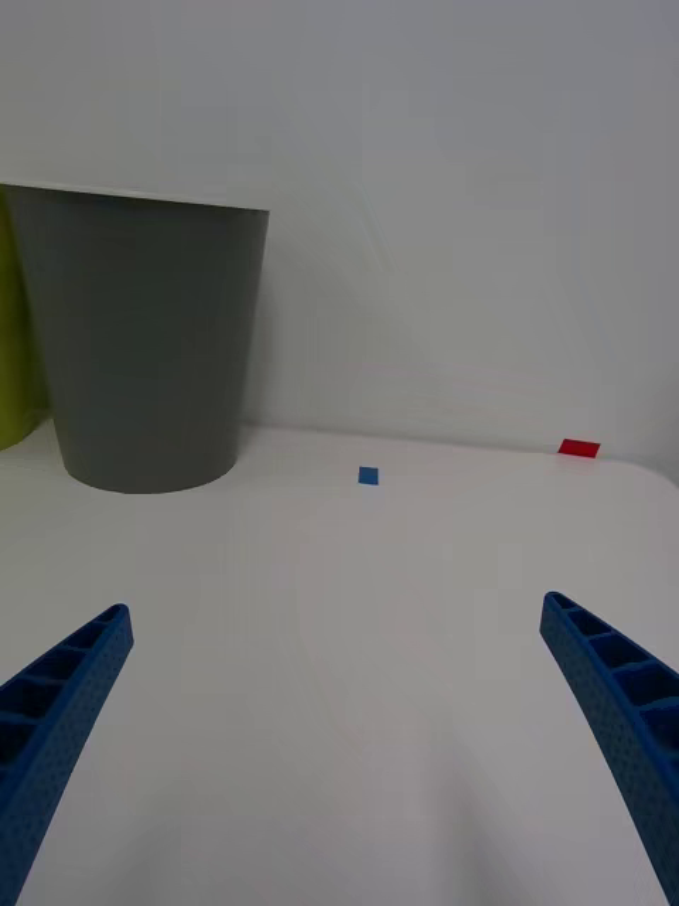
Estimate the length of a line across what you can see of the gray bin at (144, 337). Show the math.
Real size ≈ 16.1 cm
Opposite edges: (38, 335), (247, 356)
Apparent size = √((247 - 38)² + (356 - 335)²) = 210 px
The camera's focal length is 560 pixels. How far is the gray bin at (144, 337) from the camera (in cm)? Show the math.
Distance = focal length · real size / apparent size = 560 · 16.1 / 210 = 42.9 cm
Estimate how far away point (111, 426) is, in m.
0.434
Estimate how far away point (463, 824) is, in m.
0.230
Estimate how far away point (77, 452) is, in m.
0.459
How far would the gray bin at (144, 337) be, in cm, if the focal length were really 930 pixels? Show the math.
Distance = focal length · real size / apparent size = 930 · 16.1 / 210 = 71.3 cm
